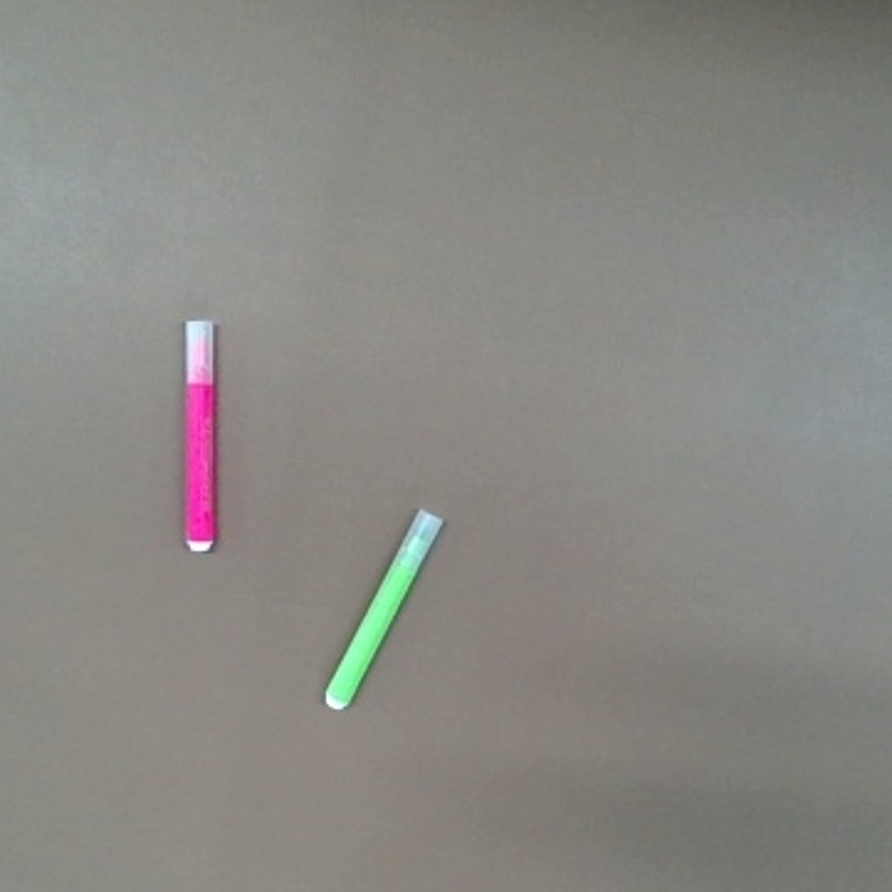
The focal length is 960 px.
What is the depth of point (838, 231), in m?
0.53
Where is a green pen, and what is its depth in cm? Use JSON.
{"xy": [423, 534], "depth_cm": 56.2}
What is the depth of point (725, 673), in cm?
58.1
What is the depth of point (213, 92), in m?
0.52
